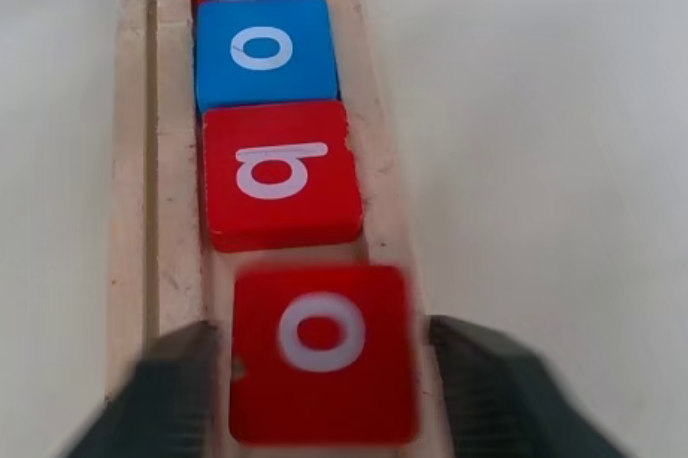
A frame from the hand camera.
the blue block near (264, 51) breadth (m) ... 0.028
